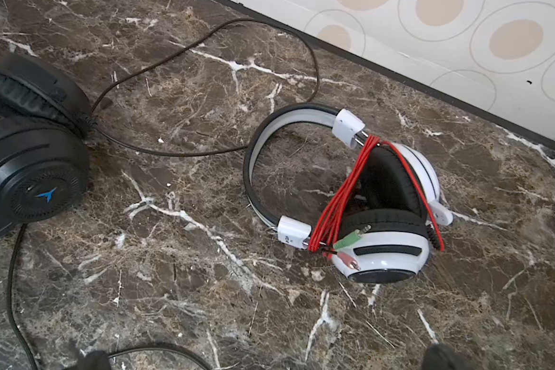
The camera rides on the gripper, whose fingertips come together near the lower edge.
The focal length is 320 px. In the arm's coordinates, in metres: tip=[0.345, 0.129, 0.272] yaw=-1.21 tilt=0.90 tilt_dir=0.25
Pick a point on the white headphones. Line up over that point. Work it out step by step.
White headphones: at (382, 215)
Spot straight below the gripper: (229, 343)
Gap right in the picture ≈ 0.135 m
Gap up in the picture ≈ 0.102 m
Picture right, in the arm's axes = (cos(yaw), sin(yaw)) = (cos(-1.21), sin(-1.21)) = (0.353, -0.936)
Picture up, in the arm's axes = (-sin(yaw), cos(yaw)) = (0.936, 0.353)
Move = gap right × picture right + gap up × picture up = 0.135 × (0.353, -0.936) + 0.102 × (0.936, 0.353) = (0.143, -0.090) m
Goal = tip + move = (0.345, 0.129) + (0.143, -0.090) = (0.488, 0.039) m
Length of the move = √(0.143² + (-0.090)²) = 0.169 m
Lined up to begin with (within 0.02 m)? 0.169 ≥ 0.02, so no
